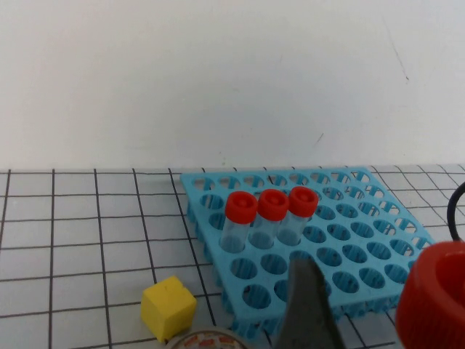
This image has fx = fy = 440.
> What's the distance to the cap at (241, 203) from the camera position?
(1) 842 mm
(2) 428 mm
(2)
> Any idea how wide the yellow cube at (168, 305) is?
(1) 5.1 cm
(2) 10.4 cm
(1)
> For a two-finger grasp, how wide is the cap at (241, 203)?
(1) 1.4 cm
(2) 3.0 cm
(2)
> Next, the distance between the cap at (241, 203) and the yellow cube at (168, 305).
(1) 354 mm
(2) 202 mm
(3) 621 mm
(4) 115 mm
(4)
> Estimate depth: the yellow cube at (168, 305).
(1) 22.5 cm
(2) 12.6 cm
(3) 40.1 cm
(3)
